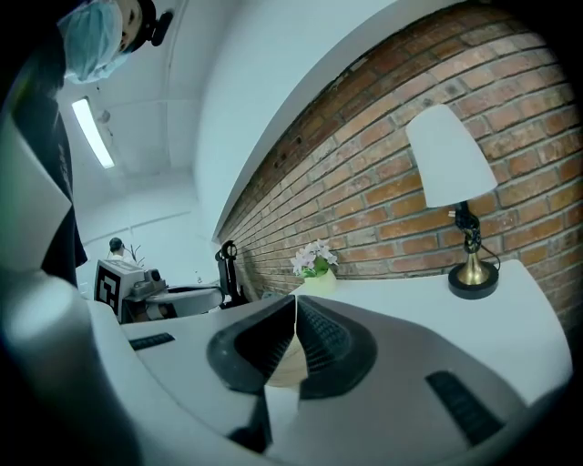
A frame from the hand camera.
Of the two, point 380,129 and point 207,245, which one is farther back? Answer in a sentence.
Point 207,245 is the more distant one.
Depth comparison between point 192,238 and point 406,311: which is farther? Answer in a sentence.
Point 192,238 is further away.
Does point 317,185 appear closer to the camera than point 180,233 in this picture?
yes
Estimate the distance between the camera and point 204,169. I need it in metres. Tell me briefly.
Close to 1.48 meters.
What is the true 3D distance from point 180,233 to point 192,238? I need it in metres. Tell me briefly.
approx 0.25 meters
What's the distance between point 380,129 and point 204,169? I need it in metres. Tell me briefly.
1.88 meters
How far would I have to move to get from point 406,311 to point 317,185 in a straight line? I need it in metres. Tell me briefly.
Roughly 0.51 meters in a straight line.
